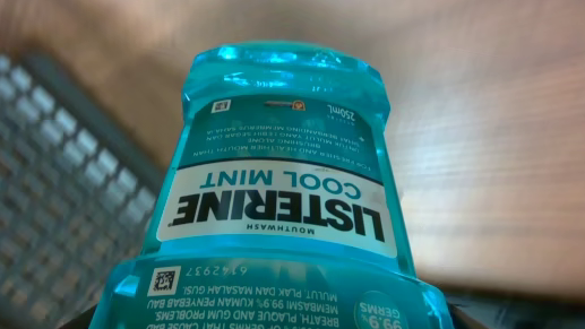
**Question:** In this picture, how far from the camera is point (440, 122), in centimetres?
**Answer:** 27.4 cm.

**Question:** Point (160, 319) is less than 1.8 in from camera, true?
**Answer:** No.

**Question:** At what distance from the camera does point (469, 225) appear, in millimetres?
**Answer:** 330 mm.

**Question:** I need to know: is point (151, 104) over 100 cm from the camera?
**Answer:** No.

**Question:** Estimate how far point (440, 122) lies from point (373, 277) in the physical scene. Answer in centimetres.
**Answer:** 23.1 cm.

